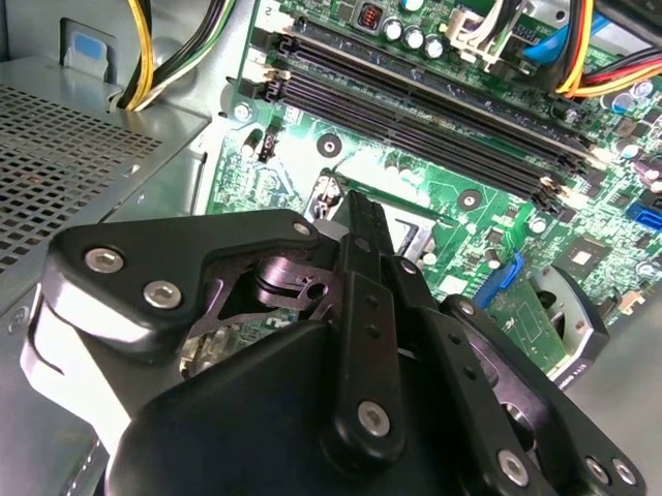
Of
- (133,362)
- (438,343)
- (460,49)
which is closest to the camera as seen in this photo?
(133,362)

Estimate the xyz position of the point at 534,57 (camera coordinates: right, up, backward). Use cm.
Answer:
(7.3, 6.7, -14.5)

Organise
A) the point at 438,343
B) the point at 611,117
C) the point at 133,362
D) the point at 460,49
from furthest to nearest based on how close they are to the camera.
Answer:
the point at 611,117, the point at 460,49, the point at 438,343, the point at 133,362

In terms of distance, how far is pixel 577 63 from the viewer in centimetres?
12.8

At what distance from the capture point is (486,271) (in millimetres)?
228

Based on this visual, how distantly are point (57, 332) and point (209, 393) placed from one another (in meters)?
0.032

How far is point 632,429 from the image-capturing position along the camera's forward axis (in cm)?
27.3

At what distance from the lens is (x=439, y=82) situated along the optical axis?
0.533 feet

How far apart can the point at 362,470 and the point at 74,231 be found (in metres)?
0.066

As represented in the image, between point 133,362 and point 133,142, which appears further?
point 133,142

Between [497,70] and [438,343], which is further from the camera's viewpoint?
[497,70]

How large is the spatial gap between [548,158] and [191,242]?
16.7cm

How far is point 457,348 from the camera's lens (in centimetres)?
9.2

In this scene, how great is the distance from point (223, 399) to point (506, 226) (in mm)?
187

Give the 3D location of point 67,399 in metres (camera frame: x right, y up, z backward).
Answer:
(-0.049, -0.029, -0.075)

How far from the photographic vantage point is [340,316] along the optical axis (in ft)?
0.290

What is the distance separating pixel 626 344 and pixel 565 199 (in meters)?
0.125

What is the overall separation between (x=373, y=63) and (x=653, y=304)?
0.210 meters

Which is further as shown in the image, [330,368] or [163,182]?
[163,182]

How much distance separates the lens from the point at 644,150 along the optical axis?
7.25 inches

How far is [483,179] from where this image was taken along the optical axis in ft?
0.642

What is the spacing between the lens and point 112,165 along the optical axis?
143mm

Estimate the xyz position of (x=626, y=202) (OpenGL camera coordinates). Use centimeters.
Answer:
(14.5, 2.1, -19.9)
